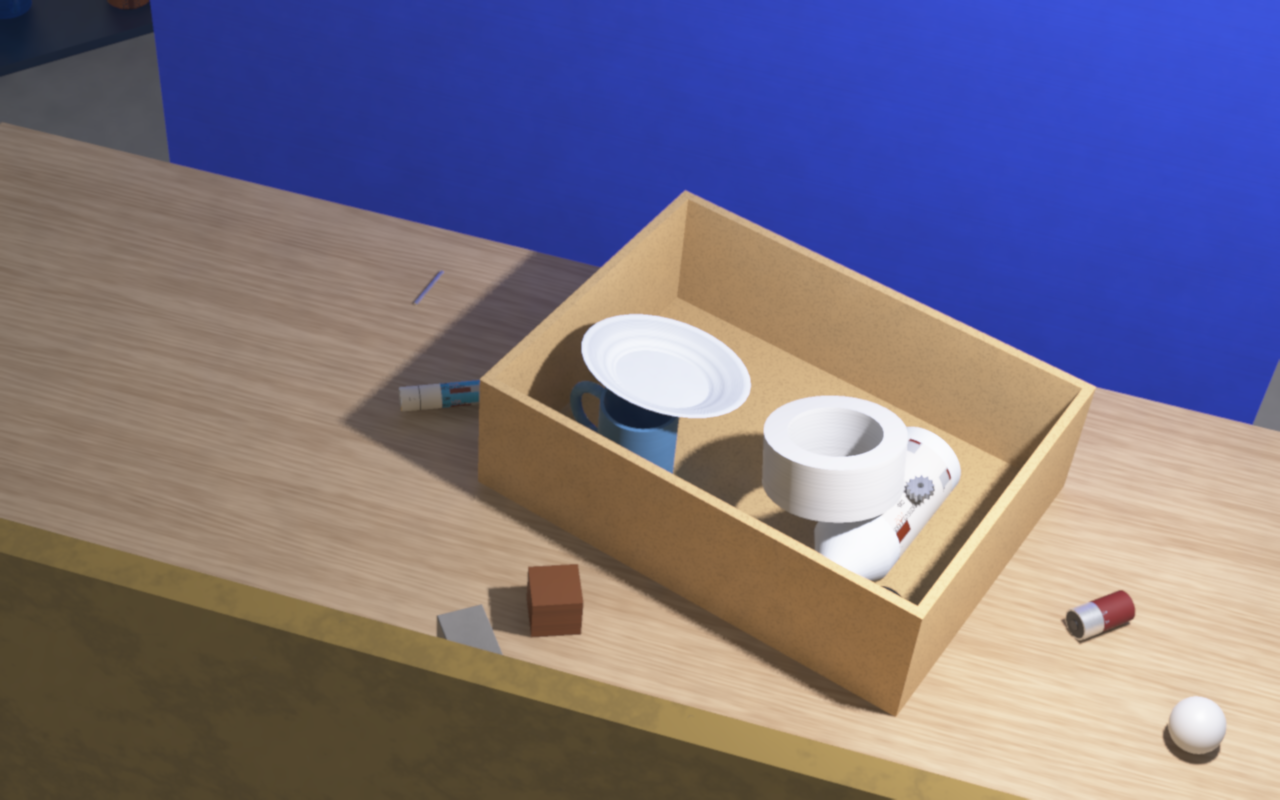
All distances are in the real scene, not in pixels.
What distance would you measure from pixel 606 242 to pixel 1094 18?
2.073 feet

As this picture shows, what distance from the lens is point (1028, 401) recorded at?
168.5cm

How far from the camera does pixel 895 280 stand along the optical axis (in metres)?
2.240

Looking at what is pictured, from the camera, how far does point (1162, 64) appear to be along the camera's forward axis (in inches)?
77.29

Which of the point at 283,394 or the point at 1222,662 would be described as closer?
the point at 1222,662

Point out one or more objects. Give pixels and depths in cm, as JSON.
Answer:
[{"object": "battery", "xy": [1100, 614], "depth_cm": 160.1}]

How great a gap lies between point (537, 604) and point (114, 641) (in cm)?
56.6

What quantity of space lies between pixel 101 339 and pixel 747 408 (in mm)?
570

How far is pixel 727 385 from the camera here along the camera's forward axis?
1659mm

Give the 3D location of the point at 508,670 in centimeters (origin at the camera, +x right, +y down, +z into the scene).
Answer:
(-6.2, 12.9, 96.1)

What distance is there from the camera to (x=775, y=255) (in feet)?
5.763

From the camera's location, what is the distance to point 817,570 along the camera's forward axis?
1.499 m

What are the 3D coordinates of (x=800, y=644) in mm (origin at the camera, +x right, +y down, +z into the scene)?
(124, 189, 1563)

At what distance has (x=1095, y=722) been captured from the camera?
1.557m

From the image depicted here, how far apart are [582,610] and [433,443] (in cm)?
23.8

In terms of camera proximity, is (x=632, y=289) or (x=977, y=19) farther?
(x=977, y=19)

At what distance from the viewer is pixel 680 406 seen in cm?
162.9

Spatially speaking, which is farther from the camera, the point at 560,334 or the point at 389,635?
the point at 560,334
